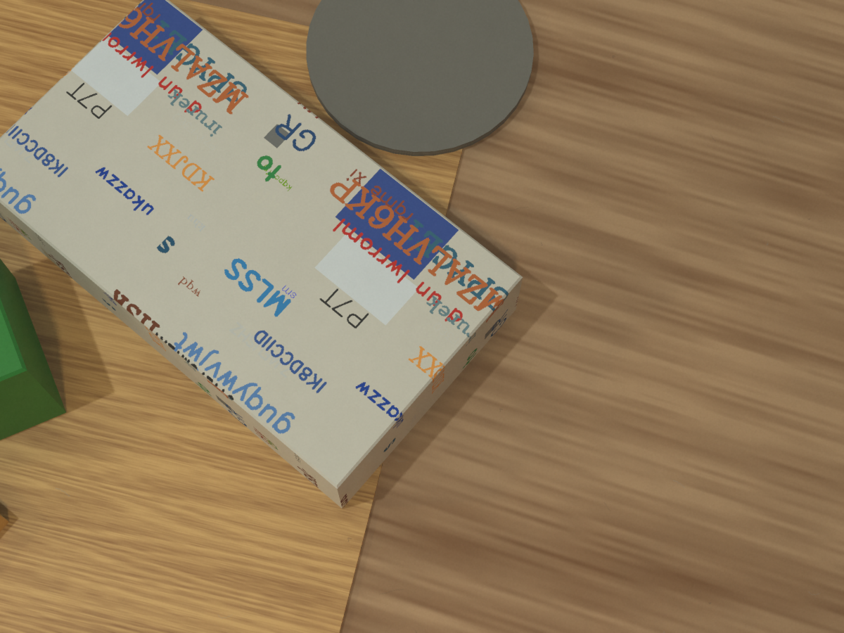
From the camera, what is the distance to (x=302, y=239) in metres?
0.498

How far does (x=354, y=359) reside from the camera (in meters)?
0.484

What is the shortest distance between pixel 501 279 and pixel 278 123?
0.328 ft

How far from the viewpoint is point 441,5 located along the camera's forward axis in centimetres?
56.5

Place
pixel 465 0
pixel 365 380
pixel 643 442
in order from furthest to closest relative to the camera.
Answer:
pixel 465 0
pixel 643 442
pixel 365 380

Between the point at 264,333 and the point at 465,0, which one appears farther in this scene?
the point at 465,0

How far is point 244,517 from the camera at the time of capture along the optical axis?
50.4cm

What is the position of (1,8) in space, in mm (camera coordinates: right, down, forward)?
(-170, -124, 568)

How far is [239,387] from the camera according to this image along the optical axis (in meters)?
0.480

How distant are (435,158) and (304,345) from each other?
0.106 m

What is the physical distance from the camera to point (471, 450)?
20.25 inches

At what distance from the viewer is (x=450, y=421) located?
518 mm

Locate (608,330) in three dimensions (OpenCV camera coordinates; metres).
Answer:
(0.070, 0.005, 0.529)

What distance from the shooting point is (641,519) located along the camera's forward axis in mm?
507

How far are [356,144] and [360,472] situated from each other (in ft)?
0.450

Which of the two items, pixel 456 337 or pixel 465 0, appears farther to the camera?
pixel 465 0

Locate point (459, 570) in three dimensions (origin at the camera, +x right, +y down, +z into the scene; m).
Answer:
(0.013, 0.090, 0.501)

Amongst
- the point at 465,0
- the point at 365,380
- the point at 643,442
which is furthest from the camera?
the point at 465,0

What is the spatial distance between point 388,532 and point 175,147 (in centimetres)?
15.9

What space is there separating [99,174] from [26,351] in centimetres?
7.1

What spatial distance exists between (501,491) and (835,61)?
22.2cm

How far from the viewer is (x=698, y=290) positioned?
535mm
